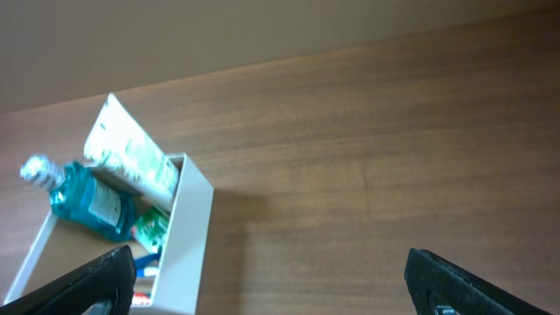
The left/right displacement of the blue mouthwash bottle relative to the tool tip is ten inches to the left.
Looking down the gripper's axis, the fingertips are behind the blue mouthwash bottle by nine inches.
